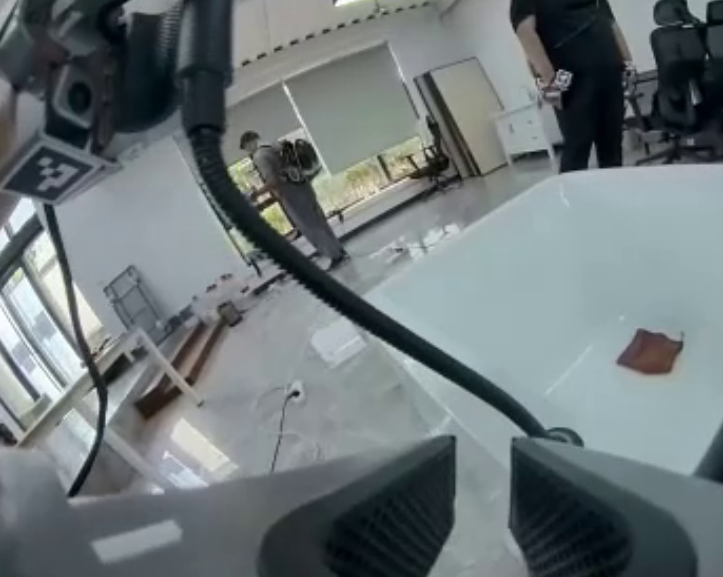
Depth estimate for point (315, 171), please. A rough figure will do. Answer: 3.0 m
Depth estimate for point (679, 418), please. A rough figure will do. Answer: 0.4 m
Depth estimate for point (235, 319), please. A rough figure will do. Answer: 4.0 m
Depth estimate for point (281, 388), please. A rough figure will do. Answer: 1.8 m
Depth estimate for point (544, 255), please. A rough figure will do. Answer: 0.7 m
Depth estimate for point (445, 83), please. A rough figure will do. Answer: 3.8 m
